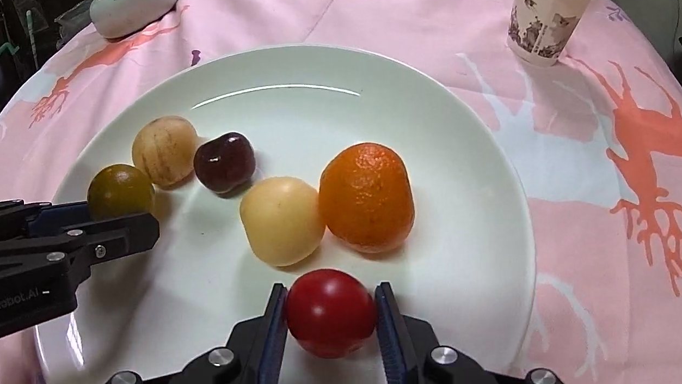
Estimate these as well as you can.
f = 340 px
1. To drag a selection box from the center of the dark purple round fruit located at column 224, row 164 to the center of the small red tomato located at column 330, row 309 in top-origin pixel coordinates, would the y displacement be positive or negative?
positive
2. Suppose the small red tomato located at column 330, row 309 is rotated so it points at the paper cup. Does it then point left or right in the camera's view?
right
3. In the camera image, which way should you move to go from the dark purple round fruit located at column 224, row 164 toward the paper cup, left or right?
right
4. In image terms, which way, left or right, should the gripper shift to go from the small red tomato located at column 330, row 309 over to the dark purple round fruit located at column 224, row 164?
left
5. For a time-of-flight sensor at the lens, would the dark purple round fruit located at column 224, row 164 or the small red tomato located at column 330, row 309 return its echo later? Answer the dark purple round fruit located at column 224, row 164 or the small red tomato located at column 330, row 309.
the dark purple round fruit
